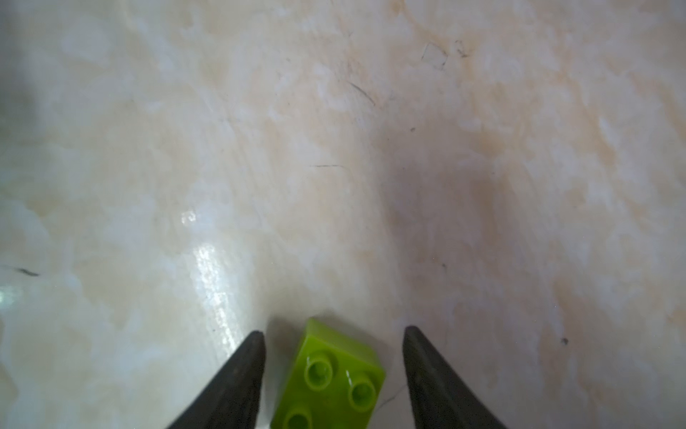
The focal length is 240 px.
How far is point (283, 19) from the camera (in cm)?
12.1
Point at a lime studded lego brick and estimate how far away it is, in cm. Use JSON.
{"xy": [337, 376], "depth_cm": 8.3}
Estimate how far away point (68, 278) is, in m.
0.10
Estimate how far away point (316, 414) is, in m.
0.08
